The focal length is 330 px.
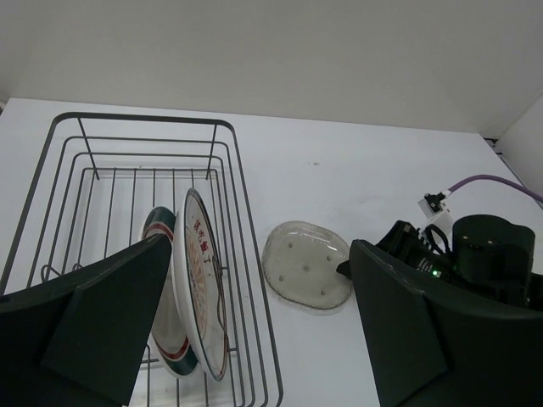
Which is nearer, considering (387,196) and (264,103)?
(387,196)

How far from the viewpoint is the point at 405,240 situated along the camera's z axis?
43.1cm

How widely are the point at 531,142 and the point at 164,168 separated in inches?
35.65

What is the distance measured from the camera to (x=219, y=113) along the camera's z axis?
71.1 centimetres

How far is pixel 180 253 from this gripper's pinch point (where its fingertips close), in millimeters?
137

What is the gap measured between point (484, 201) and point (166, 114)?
700 mm

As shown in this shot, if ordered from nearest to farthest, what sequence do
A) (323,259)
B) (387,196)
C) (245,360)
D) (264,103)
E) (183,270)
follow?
(183,270) → (245,360) → (323,259) → (387,196) → (264,103)

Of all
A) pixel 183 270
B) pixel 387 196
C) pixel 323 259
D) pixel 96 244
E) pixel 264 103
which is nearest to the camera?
pixel 183 270

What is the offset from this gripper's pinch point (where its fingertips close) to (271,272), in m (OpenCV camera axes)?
(0.007, 0.082, 0.348)

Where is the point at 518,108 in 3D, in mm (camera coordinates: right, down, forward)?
(636, -254, 847)

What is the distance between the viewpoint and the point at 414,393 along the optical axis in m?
0.083

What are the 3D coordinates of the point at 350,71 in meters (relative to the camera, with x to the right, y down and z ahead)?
(0.163, -0.277, 0.680)

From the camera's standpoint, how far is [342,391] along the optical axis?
1.362 feet

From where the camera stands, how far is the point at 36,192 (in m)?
0.491

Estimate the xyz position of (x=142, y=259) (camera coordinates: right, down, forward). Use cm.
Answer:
(-4.7, 1.9, 12.3)

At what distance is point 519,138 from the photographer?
880mm

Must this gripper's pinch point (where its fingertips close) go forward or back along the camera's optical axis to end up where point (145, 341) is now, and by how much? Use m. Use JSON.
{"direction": "back", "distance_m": 0.023}

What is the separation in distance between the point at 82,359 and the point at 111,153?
1.675 feet

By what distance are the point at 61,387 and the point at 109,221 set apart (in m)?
0.453

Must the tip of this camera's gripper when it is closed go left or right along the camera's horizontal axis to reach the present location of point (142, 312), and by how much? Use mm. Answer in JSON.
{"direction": "left", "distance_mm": 42}

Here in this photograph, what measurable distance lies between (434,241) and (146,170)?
46.2 cm

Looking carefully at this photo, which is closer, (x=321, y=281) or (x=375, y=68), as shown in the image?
(x=321, y=281)

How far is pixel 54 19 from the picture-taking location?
1.700ft

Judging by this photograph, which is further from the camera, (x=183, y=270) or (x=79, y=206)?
(x=79, y=206)

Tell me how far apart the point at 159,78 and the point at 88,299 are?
24.60 inches

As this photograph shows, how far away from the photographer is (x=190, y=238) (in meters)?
0.381

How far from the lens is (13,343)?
62 mm
